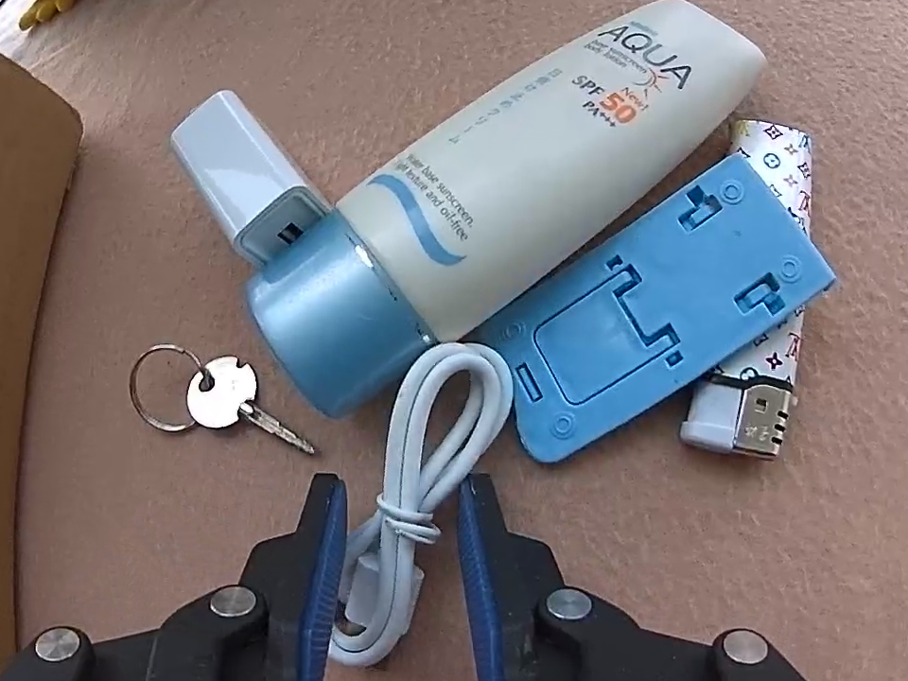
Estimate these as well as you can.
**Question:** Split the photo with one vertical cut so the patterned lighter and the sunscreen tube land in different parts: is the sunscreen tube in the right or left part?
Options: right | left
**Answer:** left

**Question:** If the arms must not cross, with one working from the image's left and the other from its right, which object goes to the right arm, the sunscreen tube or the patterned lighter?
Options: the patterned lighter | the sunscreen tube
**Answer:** the patterned lighter

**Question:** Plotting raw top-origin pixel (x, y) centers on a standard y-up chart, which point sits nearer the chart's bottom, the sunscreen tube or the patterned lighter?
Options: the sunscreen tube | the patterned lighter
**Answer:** the sunscreen tube

